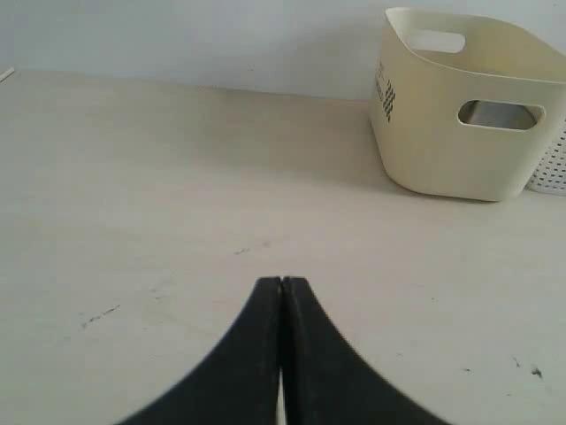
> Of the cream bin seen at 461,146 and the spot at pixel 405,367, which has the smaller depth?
The spot at pixel 405,367.
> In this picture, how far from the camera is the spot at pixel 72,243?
37.0 centimeters.
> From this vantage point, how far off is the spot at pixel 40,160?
46.6 centimeters.
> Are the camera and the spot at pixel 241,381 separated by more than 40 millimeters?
Yep.
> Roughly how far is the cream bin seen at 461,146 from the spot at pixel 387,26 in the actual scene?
18.4 centimeters.
